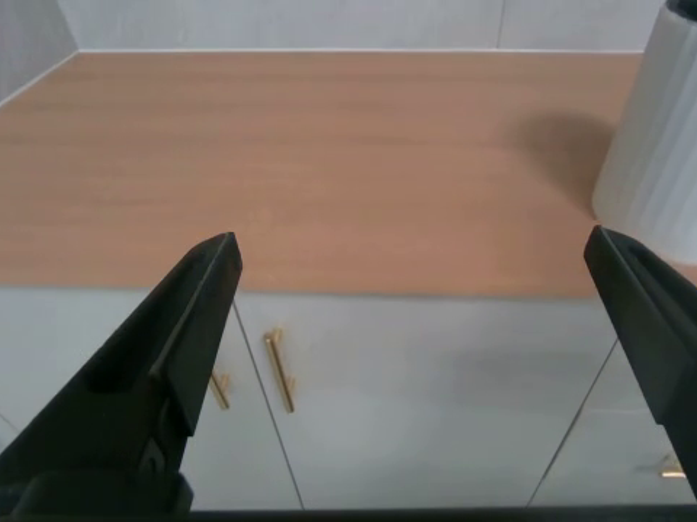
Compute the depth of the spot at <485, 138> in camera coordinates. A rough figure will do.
602 millimeters
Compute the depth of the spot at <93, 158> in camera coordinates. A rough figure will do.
613 millimeters
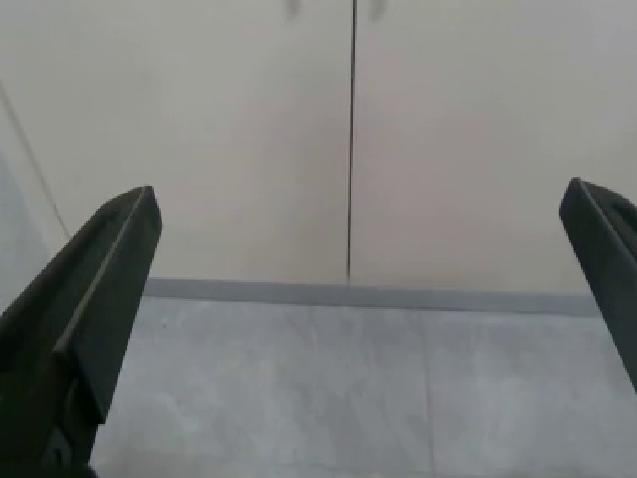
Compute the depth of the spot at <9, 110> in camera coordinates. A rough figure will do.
620 millimeters
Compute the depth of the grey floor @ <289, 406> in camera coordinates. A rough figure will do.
843 millimeters
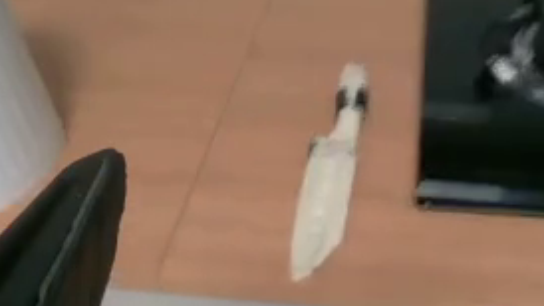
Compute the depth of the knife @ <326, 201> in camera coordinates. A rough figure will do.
524 millimeters
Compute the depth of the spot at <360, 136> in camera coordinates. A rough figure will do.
594 millimeters
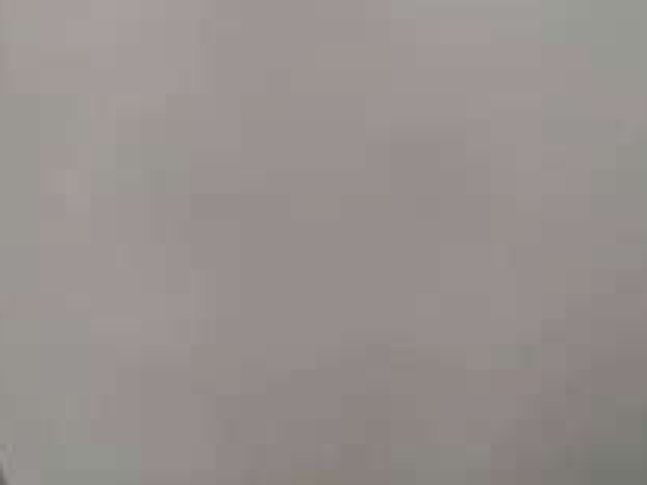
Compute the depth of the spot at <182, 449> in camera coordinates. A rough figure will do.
472 millimeters
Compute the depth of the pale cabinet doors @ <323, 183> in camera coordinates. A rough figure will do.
365 millimeters
